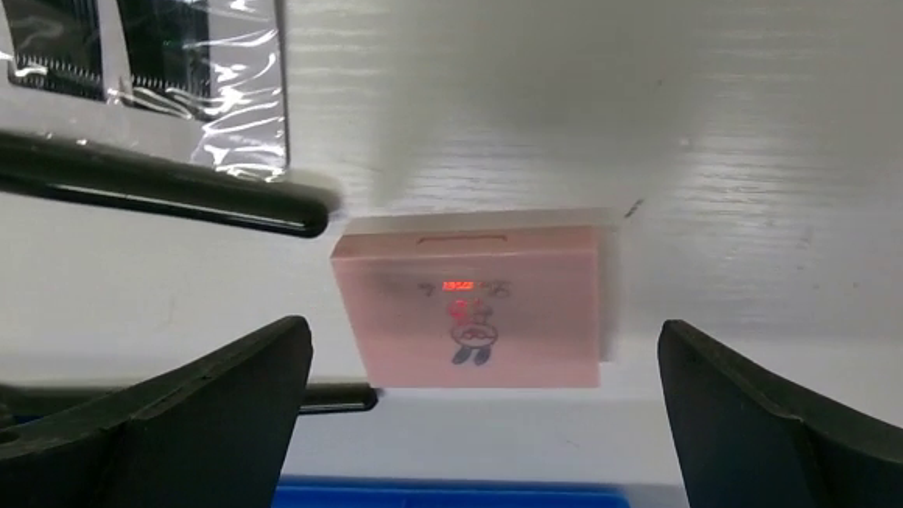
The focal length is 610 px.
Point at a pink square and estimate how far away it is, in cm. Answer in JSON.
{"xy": [470, 307], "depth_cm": 17.4}
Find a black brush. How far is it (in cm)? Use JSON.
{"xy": [167, 194], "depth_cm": 16.2}
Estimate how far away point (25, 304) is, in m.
0.203
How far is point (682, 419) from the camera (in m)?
0.131
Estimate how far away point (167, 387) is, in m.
0.097
